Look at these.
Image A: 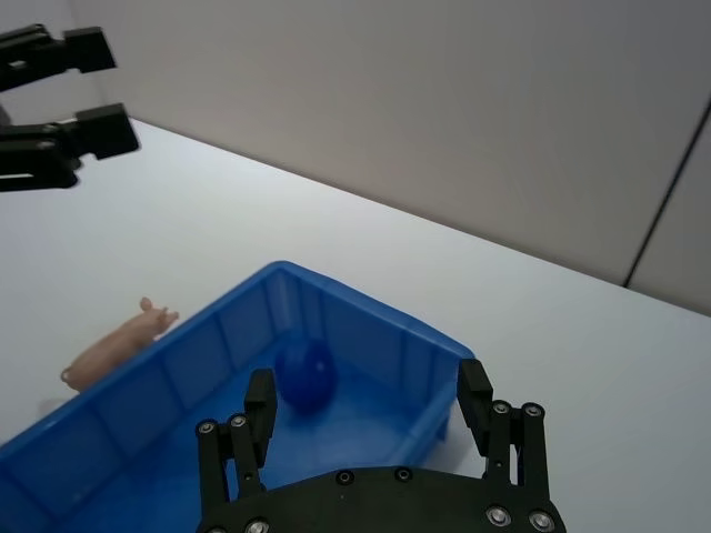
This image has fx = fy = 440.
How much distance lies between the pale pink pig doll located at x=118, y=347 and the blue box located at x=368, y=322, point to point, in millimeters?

185

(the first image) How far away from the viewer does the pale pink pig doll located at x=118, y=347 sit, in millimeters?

320

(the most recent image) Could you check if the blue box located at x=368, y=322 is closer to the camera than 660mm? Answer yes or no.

yes

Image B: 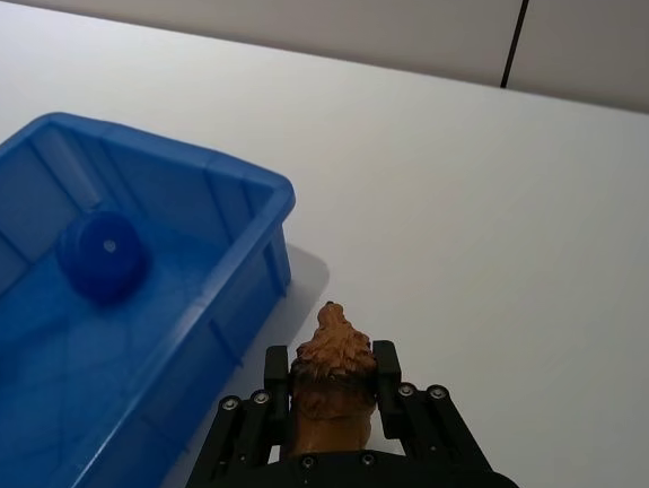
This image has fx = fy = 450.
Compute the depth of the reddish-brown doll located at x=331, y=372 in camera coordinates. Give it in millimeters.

156

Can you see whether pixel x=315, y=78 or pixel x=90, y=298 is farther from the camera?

pixel x=315, y=78

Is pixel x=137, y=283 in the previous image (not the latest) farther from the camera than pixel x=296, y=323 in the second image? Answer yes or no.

yes

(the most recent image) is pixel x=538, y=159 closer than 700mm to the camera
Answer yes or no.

yes

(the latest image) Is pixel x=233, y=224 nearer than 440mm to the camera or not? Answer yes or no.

yes

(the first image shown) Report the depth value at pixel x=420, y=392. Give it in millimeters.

316

